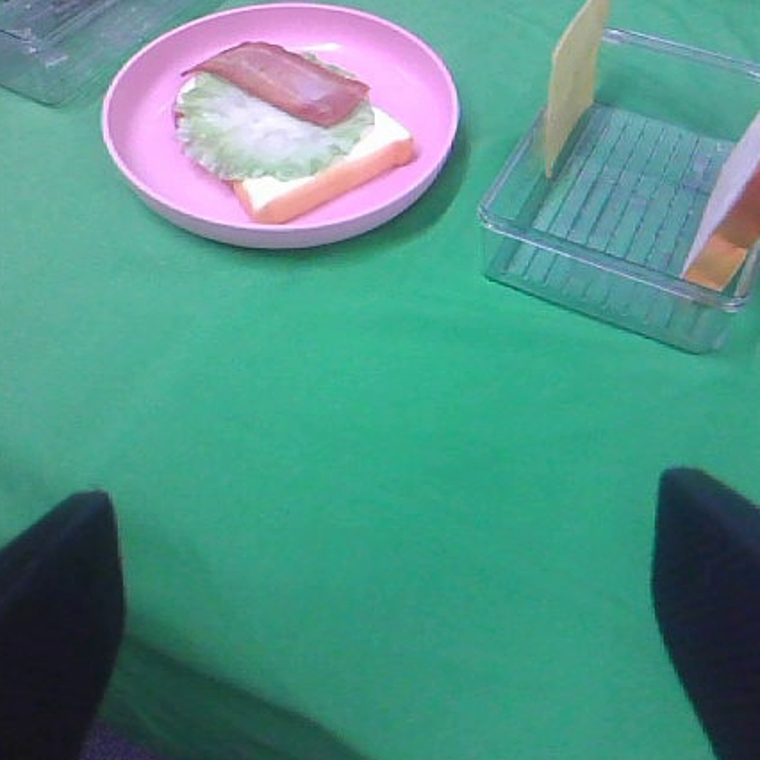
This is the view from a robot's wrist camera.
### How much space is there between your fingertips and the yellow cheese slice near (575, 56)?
43.7 centimetres

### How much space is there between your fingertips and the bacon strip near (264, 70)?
44.0 centimetres

